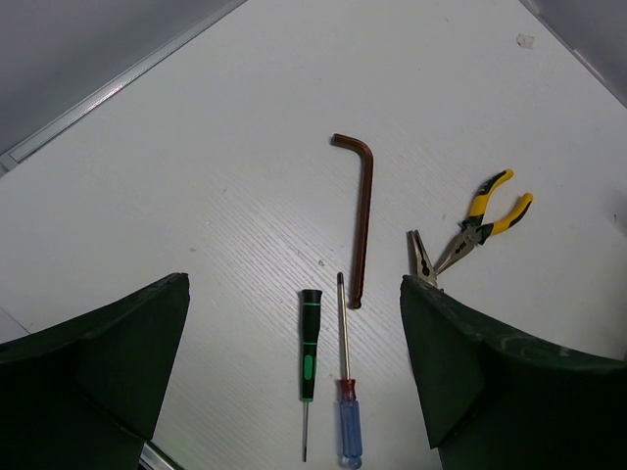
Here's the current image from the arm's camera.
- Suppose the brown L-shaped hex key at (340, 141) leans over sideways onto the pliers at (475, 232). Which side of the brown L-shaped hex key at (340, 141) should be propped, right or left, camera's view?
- right
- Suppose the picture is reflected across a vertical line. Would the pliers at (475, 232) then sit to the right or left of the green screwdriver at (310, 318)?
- left
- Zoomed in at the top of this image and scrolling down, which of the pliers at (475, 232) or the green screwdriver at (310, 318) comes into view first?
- the pliers
